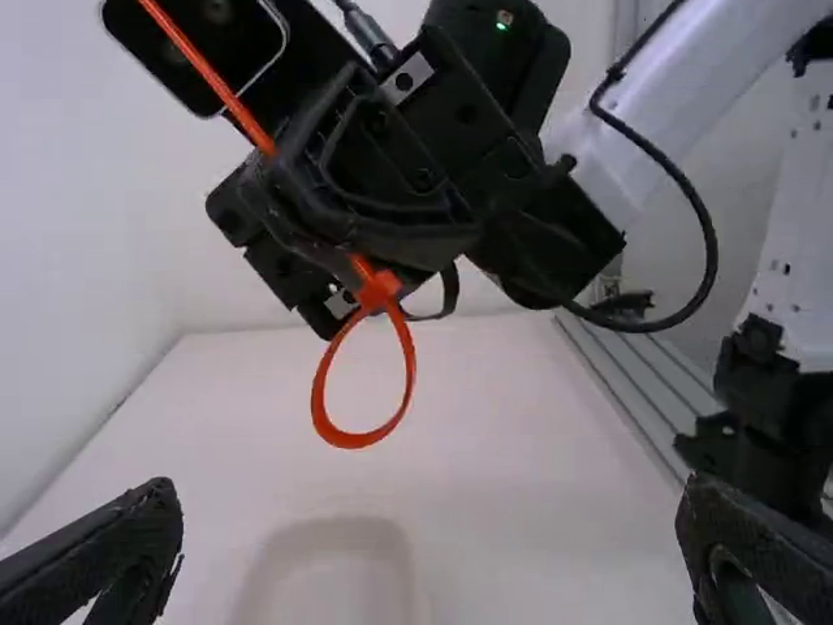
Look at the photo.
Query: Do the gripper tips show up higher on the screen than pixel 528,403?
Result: No.
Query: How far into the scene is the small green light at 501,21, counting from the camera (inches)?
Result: 8.7 inches.
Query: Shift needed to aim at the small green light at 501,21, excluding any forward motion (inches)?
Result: Right by 1.3 inches; up by 3.6 inches.
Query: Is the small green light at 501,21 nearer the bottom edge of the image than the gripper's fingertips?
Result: No.
